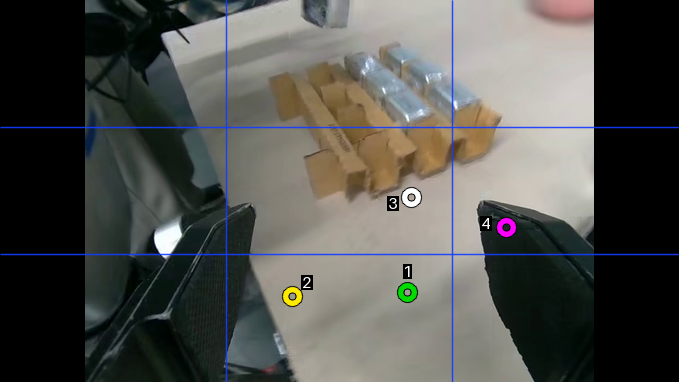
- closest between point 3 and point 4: Point 4
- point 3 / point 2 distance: 12.2 cm
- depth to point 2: 21.5 cm
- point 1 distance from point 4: 13.2 cm
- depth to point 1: 20.3 cm
